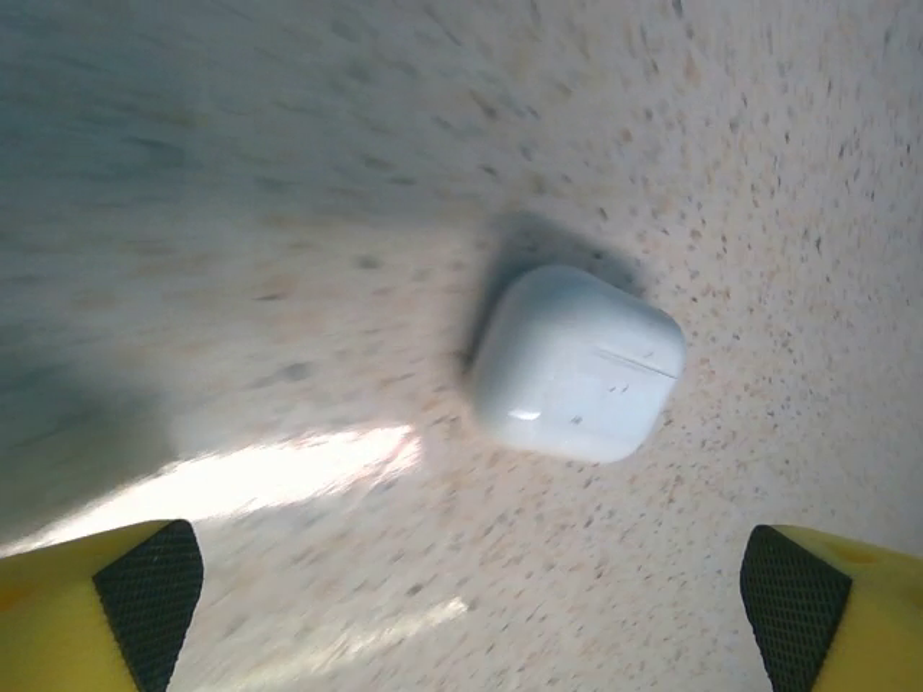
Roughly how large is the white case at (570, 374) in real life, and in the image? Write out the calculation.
Actual size ≈ 4.3 cm
Edges: (532, 450), (614, 287)
Apparent size = sqrt((614 - 532)^2 + (450 - 287)^2) = 182 px
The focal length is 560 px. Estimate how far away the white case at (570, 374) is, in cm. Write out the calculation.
Depth = focal length * actual size / apparent size = 560 * 4.3 / 182 = 13.2 cm
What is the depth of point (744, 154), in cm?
16.4
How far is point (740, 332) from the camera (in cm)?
19.3
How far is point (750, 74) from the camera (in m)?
0.155
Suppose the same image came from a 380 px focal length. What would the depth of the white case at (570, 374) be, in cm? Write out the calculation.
Depth = focal length * actual size / apparent size = 380 * 4.3 / 182 = 9.0 cm
